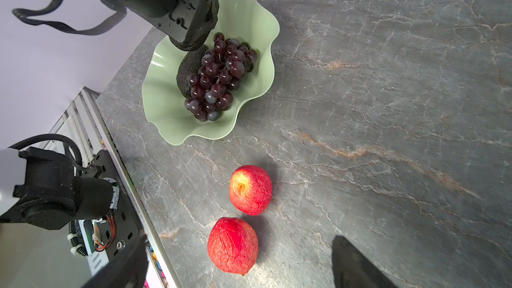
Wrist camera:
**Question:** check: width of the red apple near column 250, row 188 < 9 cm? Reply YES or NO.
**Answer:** YES

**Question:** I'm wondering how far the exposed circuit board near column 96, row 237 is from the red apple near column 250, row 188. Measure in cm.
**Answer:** 30.1 cm

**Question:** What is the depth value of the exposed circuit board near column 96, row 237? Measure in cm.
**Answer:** 35.8 cm

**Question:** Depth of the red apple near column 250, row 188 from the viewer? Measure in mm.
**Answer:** 235 mm

